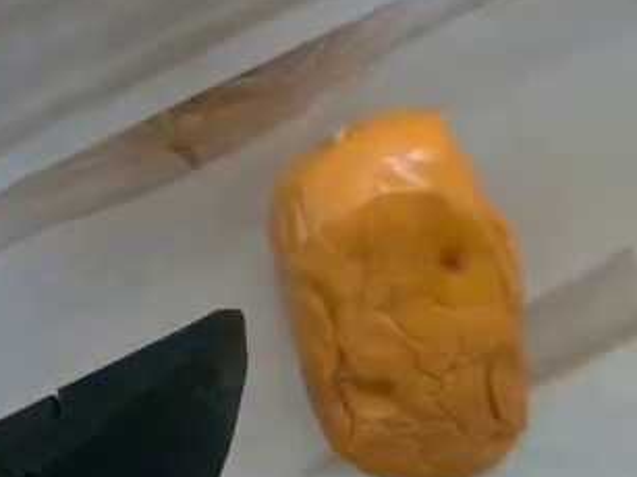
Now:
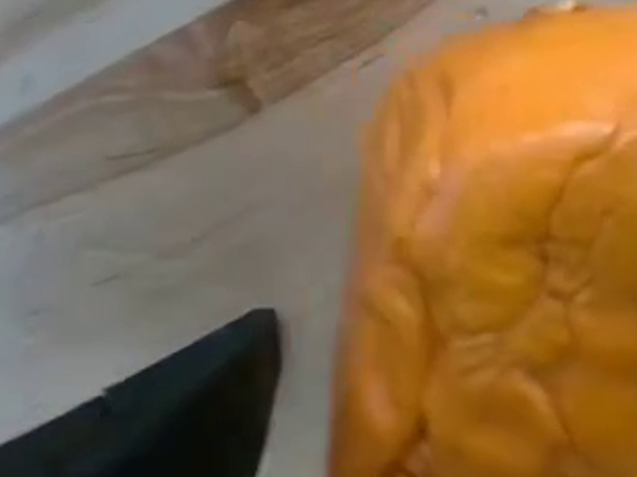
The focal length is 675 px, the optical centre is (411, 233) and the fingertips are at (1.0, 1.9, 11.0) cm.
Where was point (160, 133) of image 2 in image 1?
[133, 180]
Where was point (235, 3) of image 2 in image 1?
[187, 102]
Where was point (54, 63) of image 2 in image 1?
[69, 137]
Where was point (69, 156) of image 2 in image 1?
[73, 194]
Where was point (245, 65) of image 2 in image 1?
[191, 138]
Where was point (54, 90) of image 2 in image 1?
[67, 154]
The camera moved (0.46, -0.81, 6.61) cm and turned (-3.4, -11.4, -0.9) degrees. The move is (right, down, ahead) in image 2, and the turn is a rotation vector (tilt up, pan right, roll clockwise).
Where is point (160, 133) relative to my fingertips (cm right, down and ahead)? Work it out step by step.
Match in image 1: (133, 180)
Lens distortion: small
Without the rotation = (133, 180) rotated by (3.4, 11.4, 0.9) degrees = (280, 140)
Disparity in x = 280 - 160 = 120 px
Pixels from centre = 280 - 411 = -131 px
Depth = (focal length * move right - pixels from centre * move ahead) / disparity = (675 * 0.46 - (-131) * 6.61) / 120 = (310.5 - (-865.91)) / 120 = 1176.41 / 120 = 9.8 cm
Right of the camera = (x - centre x) * depth / focal length = (160 - 411) * 9.8 / 675 = -3.6 cm
Down from the camera = (y - centre y) * depth / focal length = (133 - 233) * 9.8 / 675 = -1.5 cm
Offset = (right, down, depth) - fingertips = (-3.6, -1.5, 9.8) - (1.0, 1.9, 11.0) = (-4.6, -3.4, -1.2) cm
Between the fingers? no
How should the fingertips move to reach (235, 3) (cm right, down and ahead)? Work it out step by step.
Match in image 1: (187, 102)
Lens distortion: small
Without the rotation = (187, 102) rotated by (3.4, 11.4, 0.9) degrees = (329, 64)
Disparity in x = 329 - 235 = 94 px
Pixels from centre = 329 - 411 = -82 px
Depth = (focal length * move right - pixels from centre * move ahead) / disparity = (675 * 0.46 - (-82) * 6.61) / 94 = (310.5 - (-542.02)) / 94 = 852.52 / 94 = 9.1 cm
Right of the camera = (x - centre x) * depth / focal length = (235 - 411) * 9.1 / 675 = -2.4 cm
Down from the camera = (y - centre y) * depth / focal length = (3 - 233) * 9.1 / 675 = -3.1 cm
Offset = (right, down, depth) - fingertips = (-2.4, -3.1, 9.1) - (1.0, 1.9, 11.0) = (-3.4, -5.0, -1.9) cm
Between the fingers? no
